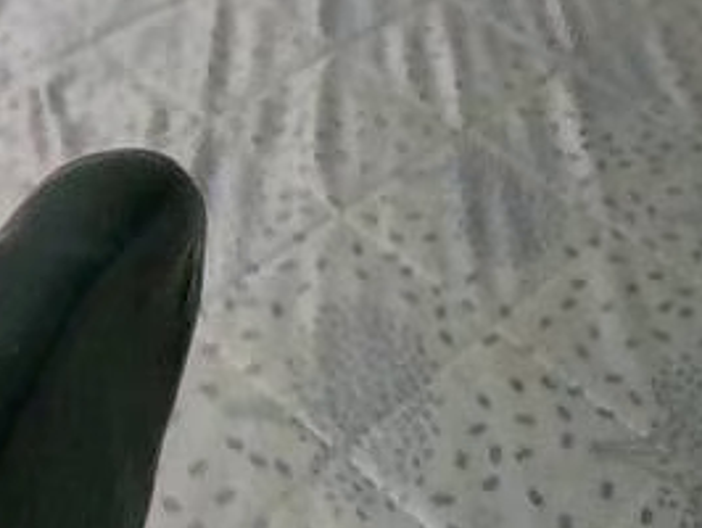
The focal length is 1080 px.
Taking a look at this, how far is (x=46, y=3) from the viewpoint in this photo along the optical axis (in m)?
0.664

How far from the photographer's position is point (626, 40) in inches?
26.47

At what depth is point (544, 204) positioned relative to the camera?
57.1 cm

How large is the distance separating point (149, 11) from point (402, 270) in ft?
0.827

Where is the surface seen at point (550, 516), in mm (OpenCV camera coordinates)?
(84, 105, 453)

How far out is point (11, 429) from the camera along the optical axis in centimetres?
6.8

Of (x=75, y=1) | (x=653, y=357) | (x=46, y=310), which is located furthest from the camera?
(x=75, y=1)

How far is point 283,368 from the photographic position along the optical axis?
0.496 metres

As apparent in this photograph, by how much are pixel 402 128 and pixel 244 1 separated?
148 mm

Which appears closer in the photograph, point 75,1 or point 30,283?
point 30,283

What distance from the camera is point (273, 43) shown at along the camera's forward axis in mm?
649

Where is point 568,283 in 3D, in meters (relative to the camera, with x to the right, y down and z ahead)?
(0.110, 0.010, 0.536)

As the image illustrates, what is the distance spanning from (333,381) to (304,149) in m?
0.152

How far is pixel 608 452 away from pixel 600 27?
0.320m

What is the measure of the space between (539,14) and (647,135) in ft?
0.411

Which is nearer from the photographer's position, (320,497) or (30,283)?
(30,283)

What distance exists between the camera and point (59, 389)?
0.074 metres

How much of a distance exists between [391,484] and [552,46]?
32.7cm

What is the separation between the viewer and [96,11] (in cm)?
66.1

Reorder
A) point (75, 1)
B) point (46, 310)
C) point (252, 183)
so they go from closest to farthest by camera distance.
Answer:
point (46, 310)
point (252, 183)
point (75, 1)

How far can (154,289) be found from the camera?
9.2cm

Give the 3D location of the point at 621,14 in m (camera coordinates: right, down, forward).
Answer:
(0.181, -0.167, 0.692)

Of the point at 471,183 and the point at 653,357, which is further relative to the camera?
the point at 471,183
